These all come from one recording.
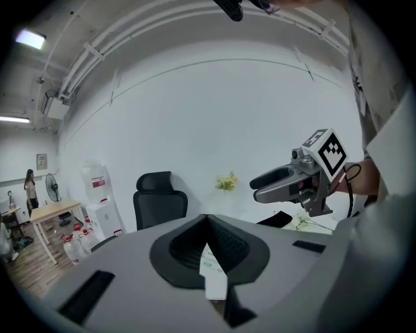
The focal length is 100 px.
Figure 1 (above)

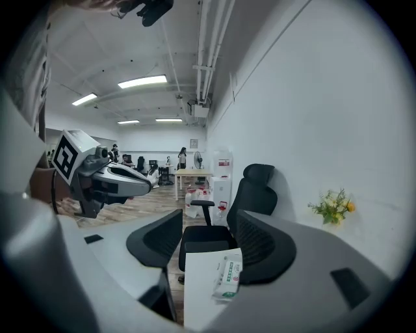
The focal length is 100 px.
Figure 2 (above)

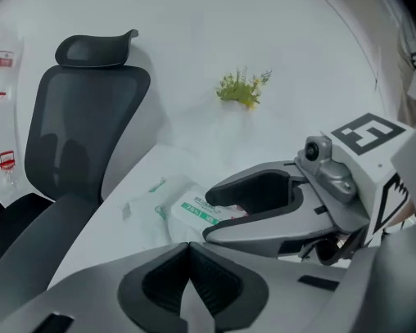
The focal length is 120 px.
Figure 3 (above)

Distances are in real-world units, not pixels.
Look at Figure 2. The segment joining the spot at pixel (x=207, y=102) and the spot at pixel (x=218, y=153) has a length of 95.1 inches.
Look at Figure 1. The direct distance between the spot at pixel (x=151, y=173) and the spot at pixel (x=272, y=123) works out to 42.6 inches.
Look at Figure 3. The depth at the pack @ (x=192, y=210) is 5.1 inches.
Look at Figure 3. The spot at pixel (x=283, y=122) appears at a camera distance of 21.7 inches.
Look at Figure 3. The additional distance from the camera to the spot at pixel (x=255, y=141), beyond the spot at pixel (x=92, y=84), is 11.8 inches.
